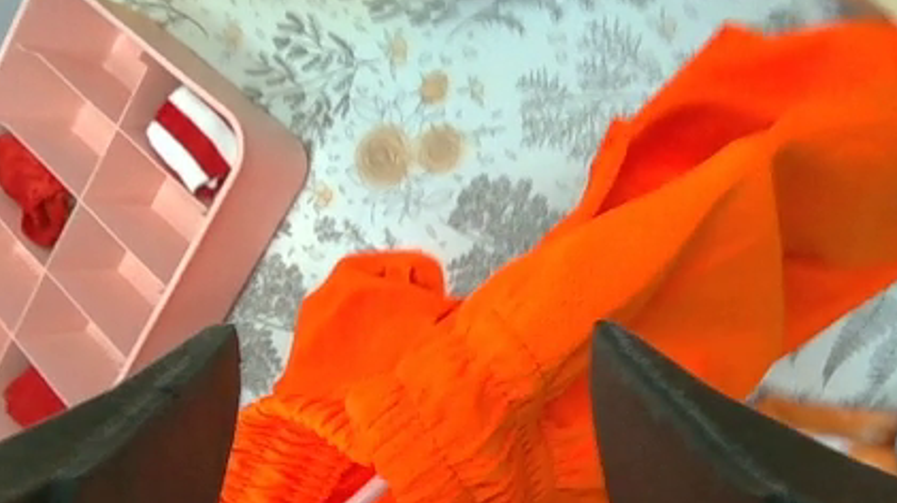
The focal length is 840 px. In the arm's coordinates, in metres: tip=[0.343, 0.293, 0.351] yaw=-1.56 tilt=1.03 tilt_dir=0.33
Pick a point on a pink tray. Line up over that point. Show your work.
Pink tray: at (150, 265)
Going straight down, the gripper lands at: (533, 330)
Gap right in the picture ≈ -0.344 m
Gap up in the picture ≈ 0.030 m
Picture right, in the arm's axes = (cos(yaw), sin(yaw)) = (cos(-1.56), sin(-1.56)) = (0.011, -1.000)
Picture up, in the arm's axes = (-sin(yaw), cos(yaw)) = (1.000, 0.011)
Move = gap right · picture right + gap up · picture up = -0.344 · (0.011, -1.000) + 0.030 · (1.000, 0.011) = (0.026, 0.344) m
Target = tip + move = (0.343, 0.293) + (0.026, 0.344) = (0.369, 0.637) m
Distance to move = √(0.026² + 0.344²) = 0.345 m
Lined up before moving (within 0.02 m)? 0.345 ≥ 0.02, so no
